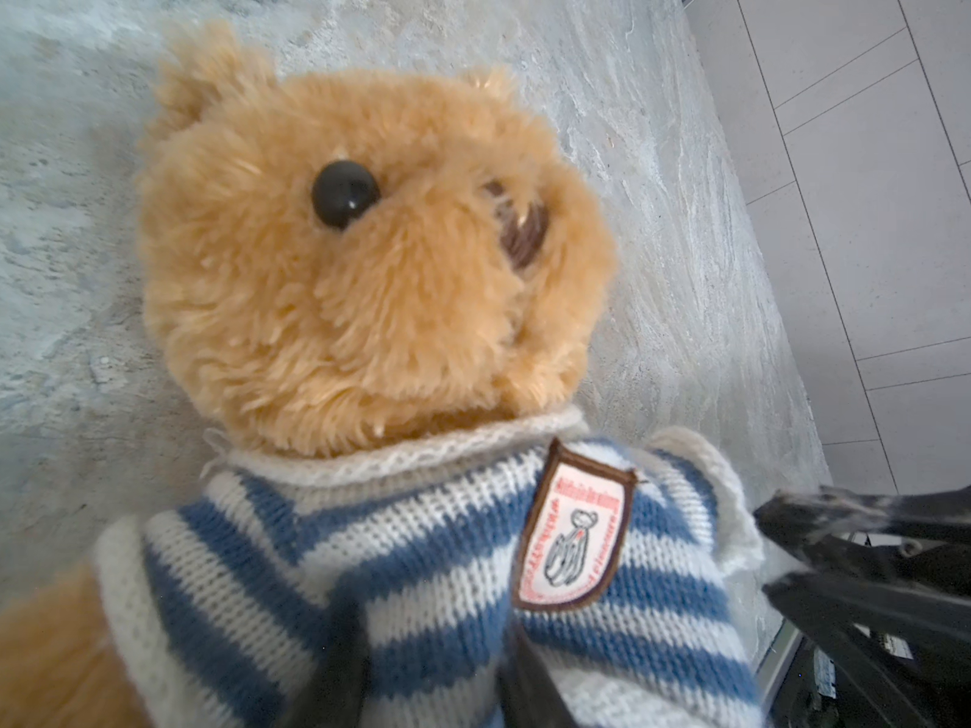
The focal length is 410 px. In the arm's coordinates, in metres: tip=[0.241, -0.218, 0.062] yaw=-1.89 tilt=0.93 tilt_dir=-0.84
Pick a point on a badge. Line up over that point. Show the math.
Badge: at (572, 535)
Going straight down, the gripper lands at: (329, 591)
Error right in the image ≈ 0.016 m
Error up in the image ≈ 0.018 m
Image right, in the arm's axes = (cos(yaw), sin(yaw)) = (cos(-1.89), sin(-1.89)) = (-0.314, -0.949)
Image up, in the arm's axes = (-sin(yaw), cos(yaw)) = (0.949, -0.314)
Move = error right × image right + error up × image up = 0.016 × (-0.314, -0.949) + 0.018 × (0.949, -0.314) = (0.012, -0.021) m
New position = tip + move = (0.241, -0.218) + (0.012, -0.021) = (0.253, -0.239) m
Length of the move = √(0.012² + (-0.021)²) = 0.024 m
Already lined up (within 0.02 m)? 0.024 ≥ 0.02, so no
